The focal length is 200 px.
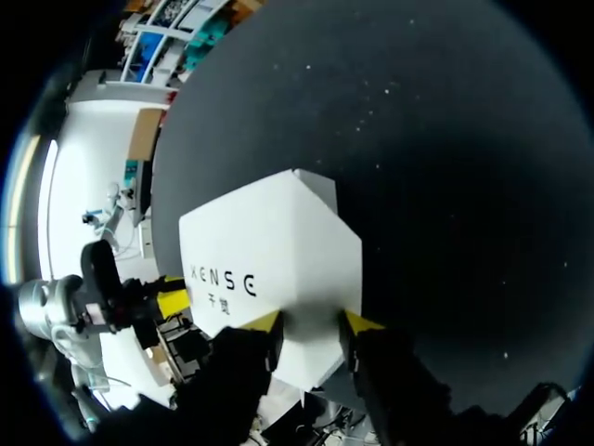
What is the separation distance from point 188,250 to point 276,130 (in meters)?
0.159

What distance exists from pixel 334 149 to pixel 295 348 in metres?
0.140

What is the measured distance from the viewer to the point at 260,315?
0.416 feet

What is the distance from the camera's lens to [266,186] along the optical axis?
11.2 centimetres

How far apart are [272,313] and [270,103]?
0.188 m

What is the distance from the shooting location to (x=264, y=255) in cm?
11.9

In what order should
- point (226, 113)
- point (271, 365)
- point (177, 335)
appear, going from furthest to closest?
point (177, 335) → point (226, 113) → point (271, 365)

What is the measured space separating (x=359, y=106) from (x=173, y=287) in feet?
0.934

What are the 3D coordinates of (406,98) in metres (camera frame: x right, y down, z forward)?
(0.064, -0.092, 0.092)

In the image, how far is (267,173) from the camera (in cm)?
16.6

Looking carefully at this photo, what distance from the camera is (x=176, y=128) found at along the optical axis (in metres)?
0.354

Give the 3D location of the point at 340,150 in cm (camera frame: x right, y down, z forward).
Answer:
(2.1, -6.1, 12.5)

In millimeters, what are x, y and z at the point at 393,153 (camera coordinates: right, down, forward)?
(51, -52, 105)

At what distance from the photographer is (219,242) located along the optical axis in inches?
5.83

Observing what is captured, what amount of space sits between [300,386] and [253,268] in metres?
0.097

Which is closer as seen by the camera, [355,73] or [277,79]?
[355,73]

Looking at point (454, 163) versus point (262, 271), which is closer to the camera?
point (454, 163)

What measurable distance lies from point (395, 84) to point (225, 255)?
0.182 metres

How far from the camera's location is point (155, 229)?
0.497 m

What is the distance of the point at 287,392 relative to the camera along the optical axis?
4.564ft

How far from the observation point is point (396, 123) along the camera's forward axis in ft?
0.327

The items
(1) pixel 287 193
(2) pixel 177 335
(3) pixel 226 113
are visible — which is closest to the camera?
(1) pixel 287 193

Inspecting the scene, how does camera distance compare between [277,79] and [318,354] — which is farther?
[277,79]
